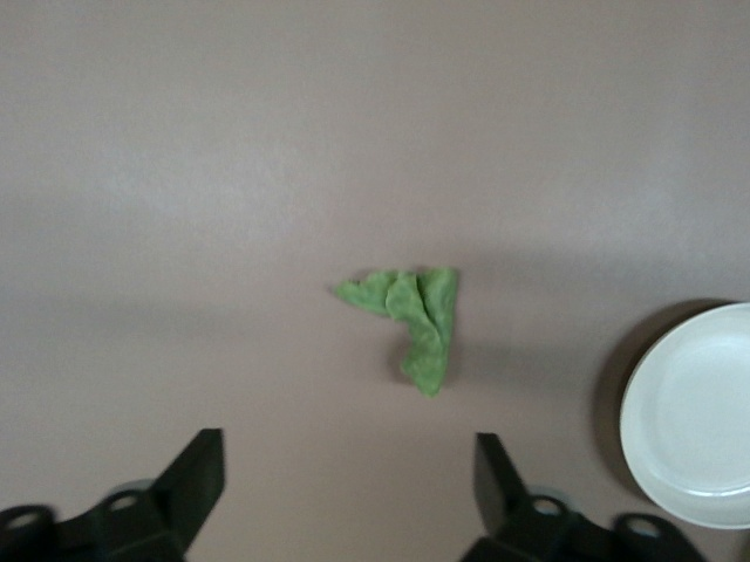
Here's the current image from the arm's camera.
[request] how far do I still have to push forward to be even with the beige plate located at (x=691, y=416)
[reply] 22.6 cm
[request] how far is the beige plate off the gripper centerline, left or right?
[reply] 28.5 cm right
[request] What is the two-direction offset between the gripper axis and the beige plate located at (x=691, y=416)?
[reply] 28.5 cm right, then 7.2 cm down
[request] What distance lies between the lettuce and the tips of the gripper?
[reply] 22.5 cm
